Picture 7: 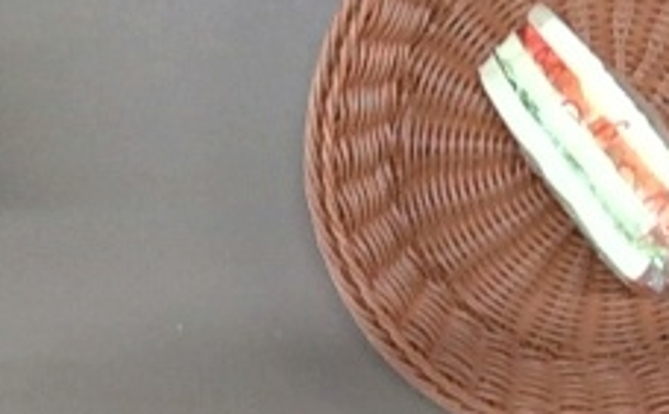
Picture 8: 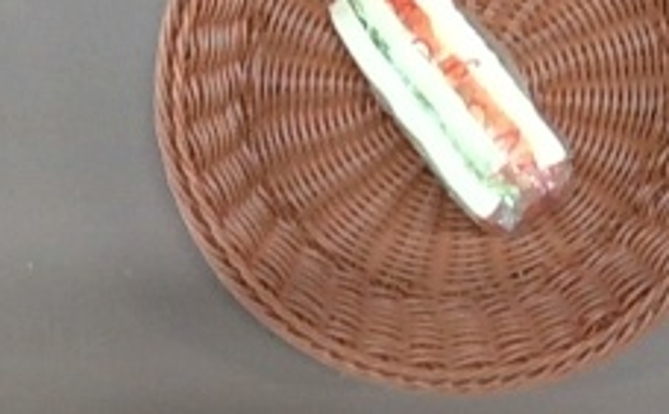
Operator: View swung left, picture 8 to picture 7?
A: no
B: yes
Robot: B: yes
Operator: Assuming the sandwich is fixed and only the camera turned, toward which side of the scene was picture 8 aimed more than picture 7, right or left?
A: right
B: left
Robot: A: right
